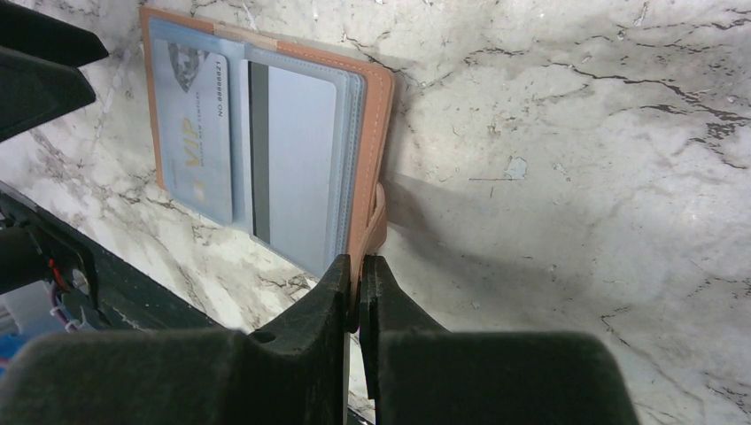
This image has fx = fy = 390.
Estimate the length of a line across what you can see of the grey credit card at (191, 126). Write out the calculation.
Actual size ≈ 8.6 cm
Edges: (189, 47), (194, 209)
Size in the image = √((194 − 189)² + (209 − 47)²) = 162 px
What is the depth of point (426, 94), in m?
0.137
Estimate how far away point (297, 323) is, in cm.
8.1
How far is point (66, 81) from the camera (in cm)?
14.5
